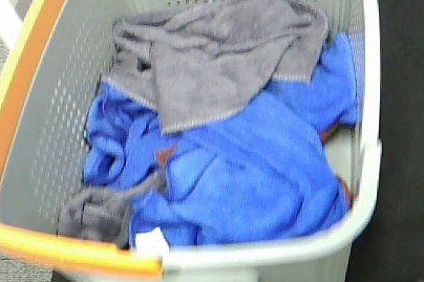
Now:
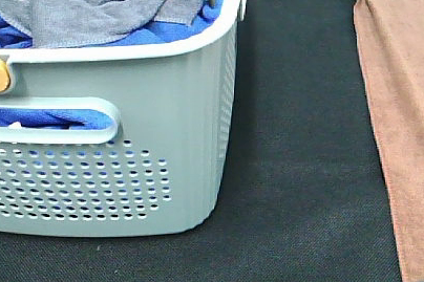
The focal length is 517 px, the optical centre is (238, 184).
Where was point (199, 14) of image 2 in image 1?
[318, 64]
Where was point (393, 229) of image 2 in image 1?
out of view
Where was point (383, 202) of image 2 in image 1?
out of view
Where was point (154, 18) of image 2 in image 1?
[273, 77]
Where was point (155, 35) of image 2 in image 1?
[274, 97]
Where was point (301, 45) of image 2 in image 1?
out of view
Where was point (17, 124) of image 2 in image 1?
[157, 231]
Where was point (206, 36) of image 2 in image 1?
[346, 228]
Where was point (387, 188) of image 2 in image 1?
out of view
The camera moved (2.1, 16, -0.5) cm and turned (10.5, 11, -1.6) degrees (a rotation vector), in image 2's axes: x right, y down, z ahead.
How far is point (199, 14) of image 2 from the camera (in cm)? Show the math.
In image 1: (318, 64)
Lens distortion: small
With the camera's turn undone = (318, 64) rotated by (-10.5, -11, 1.6) degrees = (219, 163)
Shift in y = 163 − 14 = 149 px
Pixels from centre = 163 − 184 = -21 px
Depth = (focal length × move down − pixels from centre × move ahead) ÷ shift = (517 × 16 − (-21) × (-0.5)) ÷ 149 = (8272 − 10.5) ÷ 149 = 8261.5 ÷ 149 = 55.4 cm
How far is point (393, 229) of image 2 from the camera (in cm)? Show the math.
In image 1: out of view, so can't triangulate
Depth ≈ 44.1 cm
